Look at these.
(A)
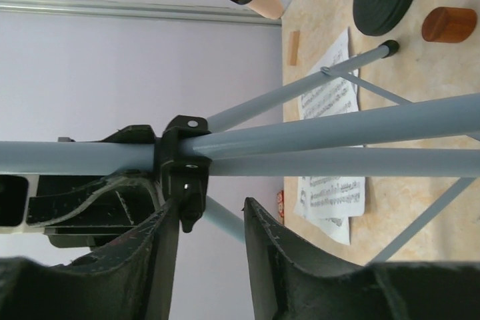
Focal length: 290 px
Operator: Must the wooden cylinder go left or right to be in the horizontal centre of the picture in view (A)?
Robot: left
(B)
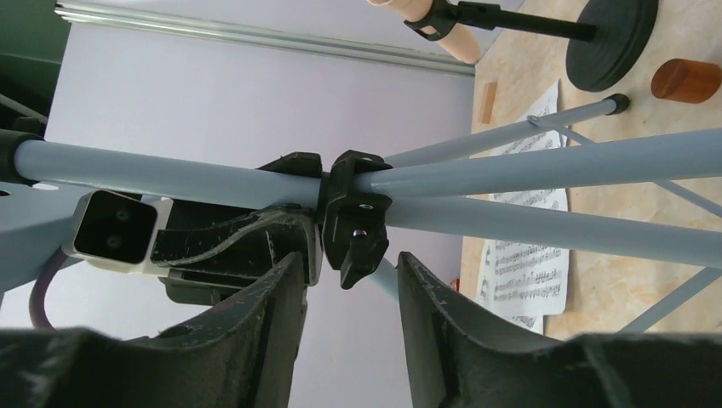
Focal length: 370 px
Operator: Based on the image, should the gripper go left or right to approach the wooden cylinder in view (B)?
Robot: right
